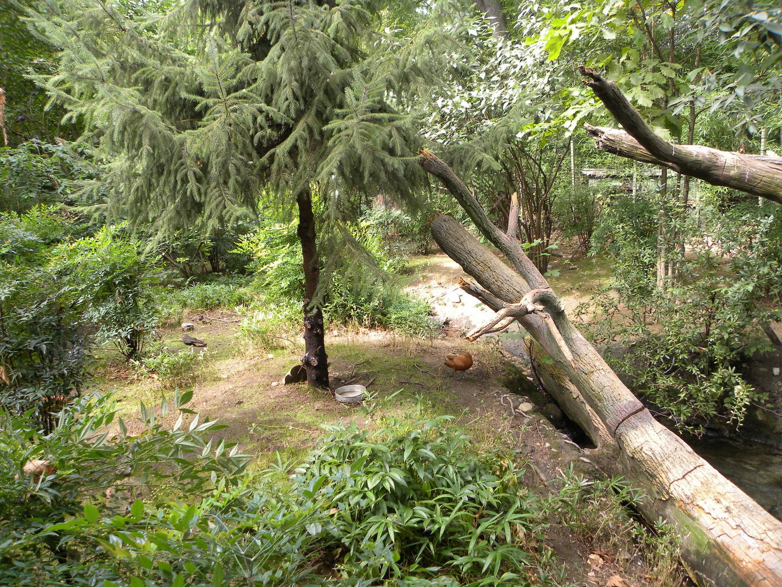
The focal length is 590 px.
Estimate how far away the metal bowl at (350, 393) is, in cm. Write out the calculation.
Opposite edges: (334, 393), (365, 392)
True span ~ 32.5 cm
Span in pixels = sqrt((365 - 334)**2 + (393 - 392)**2) = 31 px
Distance from the camera = focal length * true span / span in pixels = 590 * 32.5 / 31 = 618.5 cm
